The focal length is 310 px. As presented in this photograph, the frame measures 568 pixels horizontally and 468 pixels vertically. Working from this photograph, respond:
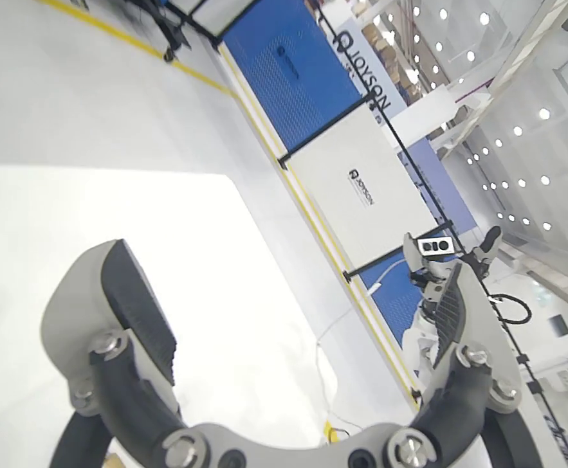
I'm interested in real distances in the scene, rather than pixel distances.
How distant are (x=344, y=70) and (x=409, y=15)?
8.493m

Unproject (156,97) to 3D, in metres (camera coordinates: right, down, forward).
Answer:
(-0.829, -0.889, 2.078)

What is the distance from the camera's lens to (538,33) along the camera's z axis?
6442 mm

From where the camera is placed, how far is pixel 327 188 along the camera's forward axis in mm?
3224

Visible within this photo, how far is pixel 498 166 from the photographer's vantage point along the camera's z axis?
9.419 m

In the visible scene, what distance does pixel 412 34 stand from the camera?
923.1 centimetres

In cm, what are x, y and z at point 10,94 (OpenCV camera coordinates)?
(-108.0, -55.2, 123.3)

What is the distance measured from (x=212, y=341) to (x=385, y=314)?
2.998 m

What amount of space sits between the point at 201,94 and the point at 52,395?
2.731m

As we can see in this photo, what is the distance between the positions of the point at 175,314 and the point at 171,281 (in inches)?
2.05

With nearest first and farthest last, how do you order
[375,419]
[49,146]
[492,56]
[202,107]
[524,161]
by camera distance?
[49,146], [375,419], [202,107], [492,56], [524,161]

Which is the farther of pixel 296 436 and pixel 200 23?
pixel 200 23

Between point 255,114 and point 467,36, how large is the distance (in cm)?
850.4

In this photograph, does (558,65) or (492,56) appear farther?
(492,56)

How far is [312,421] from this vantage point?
23.06 inches

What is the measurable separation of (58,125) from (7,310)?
138.4cm

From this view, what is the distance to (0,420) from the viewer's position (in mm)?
241

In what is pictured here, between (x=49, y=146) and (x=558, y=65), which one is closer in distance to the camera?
(x=49, y=146)

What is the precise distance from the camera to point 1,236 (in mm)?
313

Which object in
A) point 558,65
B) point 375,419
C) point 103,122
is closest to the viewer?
point 103,122

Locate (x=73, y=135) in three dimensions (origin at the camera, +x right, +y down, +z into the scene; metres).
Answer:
(-0.924, -0.431, 1.390)

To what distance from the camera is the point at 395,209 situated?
2975 millimetres

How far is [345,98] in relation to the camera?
298.7cm
